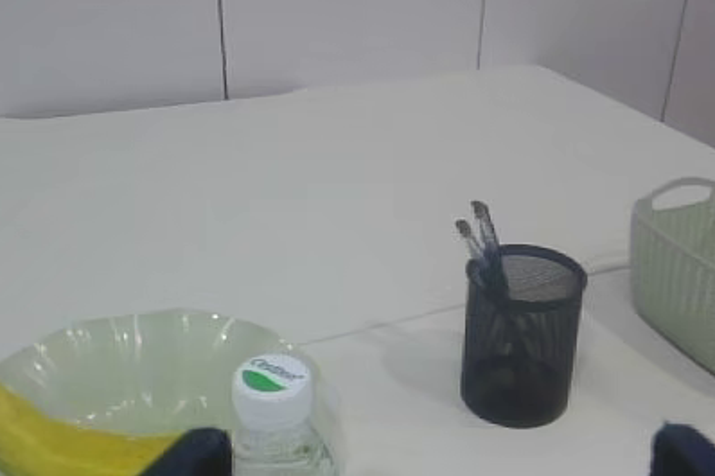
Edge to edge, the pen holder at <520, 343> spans eight centimetres.
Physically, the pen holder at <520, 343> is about thirteen centimetres in length.
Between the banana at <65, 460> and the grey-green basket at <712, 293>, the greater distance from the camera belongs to the grey-green basket.
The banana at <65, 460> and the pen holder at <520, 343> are twenty-nine centimetres apart.
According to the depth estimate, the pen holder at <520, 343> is fifty-nine centimetres from the camera.
